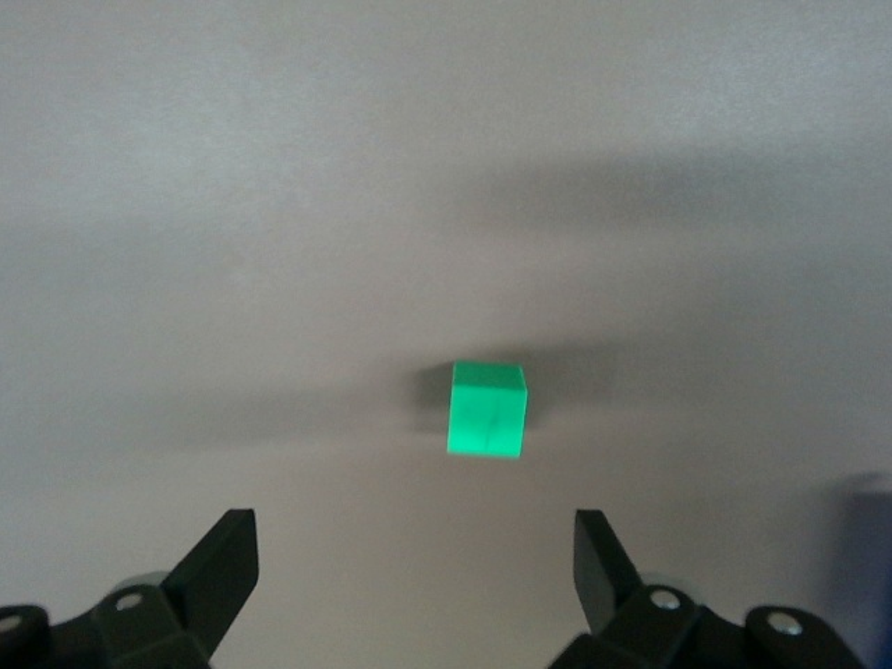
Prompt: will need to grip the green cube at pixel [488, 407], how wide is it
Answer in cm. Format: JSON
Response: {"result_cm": 3}

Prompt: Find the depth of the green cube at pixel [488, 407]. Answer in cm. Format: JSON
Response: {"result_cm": 25}

